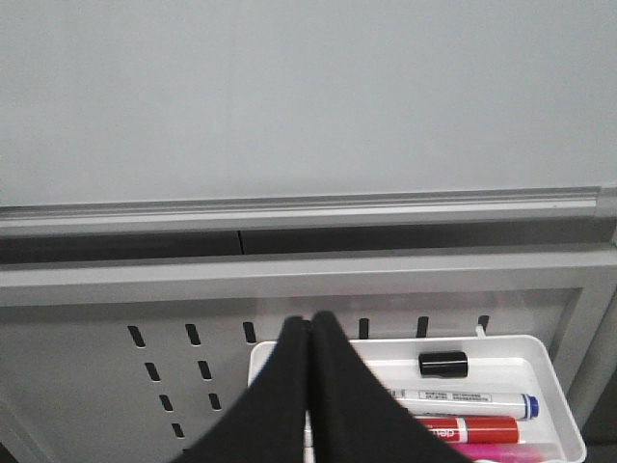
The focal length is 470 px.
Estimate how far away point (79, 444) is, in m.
0.43
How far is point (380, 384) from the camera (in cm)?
8.3
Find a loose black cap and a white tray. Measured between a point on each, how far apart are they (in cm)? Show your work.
Loose black cap: pixel (442, 363), depth ≈ 32.8 cm
White tray: pixel (541, 359), depth ≈ 31.5 cm
Offset in the image plane ≈ 6.1 cm
Depth offset = 32.8 - 31.5 = 1.3 cm
Straight-line distance = √(offset in the image plane² + depth offset²) = √(6.1² + 1.3²) = 6.2 cm
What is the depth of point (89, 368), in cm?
36.2
